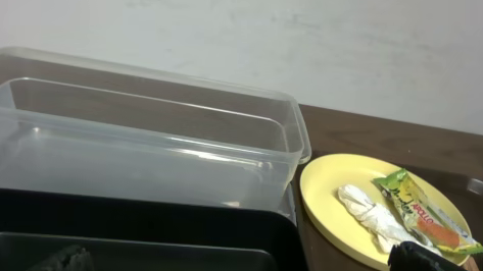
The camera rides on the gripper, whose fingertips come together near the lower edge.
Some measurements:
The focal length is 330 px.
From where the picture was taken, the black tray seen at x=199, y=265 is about 28 centimetres away.
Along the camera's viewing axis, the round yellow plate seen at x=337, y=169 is 42 centimetres out.
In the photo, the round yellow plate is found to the right of the gripper.
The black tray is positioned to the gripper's left.
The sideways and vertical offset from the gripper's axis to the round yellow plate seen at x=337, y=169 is 12 centimetres to the right and 14 centimetres down.
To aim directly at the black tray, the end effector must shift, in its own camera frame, down.
